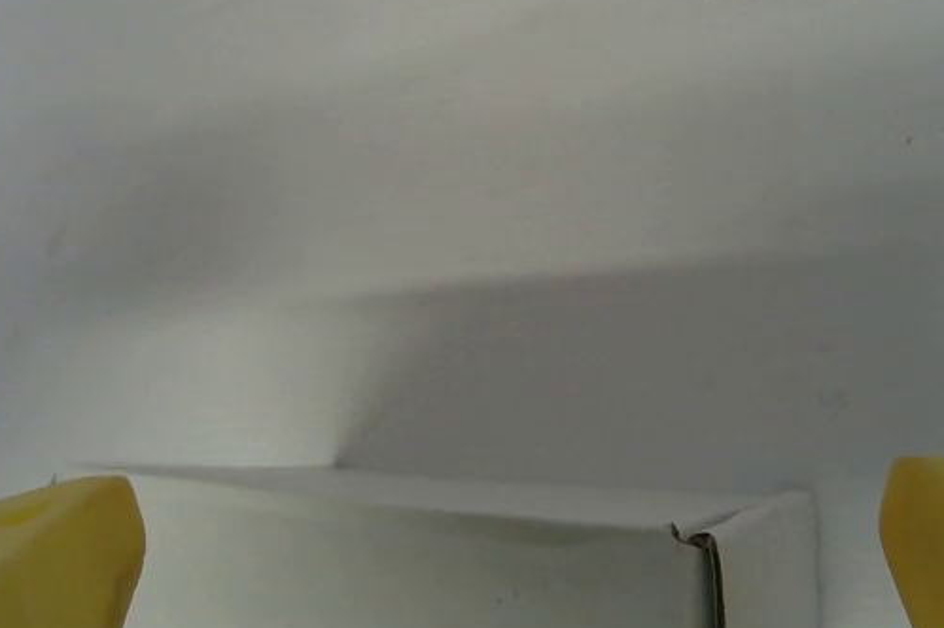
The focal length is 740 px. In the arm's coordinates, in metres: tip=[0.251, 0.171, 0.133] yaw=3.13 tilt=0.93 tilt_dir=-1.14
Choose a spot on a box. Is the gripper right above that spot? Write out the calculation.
Box: pixel (534, 547)
Where the gripper would land: (718, 490)
Error right in the image ≈ -0.008 m
Error up in the image ≈ -0.008 m
Image right, in the arm's axes = (cos(yaw), sin(yaw)) = (cos(3.13), sin(3.13)) = (-1.000, 0.012)
Image up, in the arm's axes = (-sin(yaw), cos(yaw)) = (-0.012, -1.000)
Move = error right × image right + error up × image up = -0.008 × (-1.000, 0.012) + (-0.008) × (-0.012, -1.000) = (0.008, 0.008) m
New position = tip + move = (0.251, 0.171) + (0.008, 0.008) = (0.259, 0.179) m
Length of the move = √(0.008² + 0.008²) = 0.011 m
Lined up (within 0.02 m)? 0.011 < 0.02, so yes
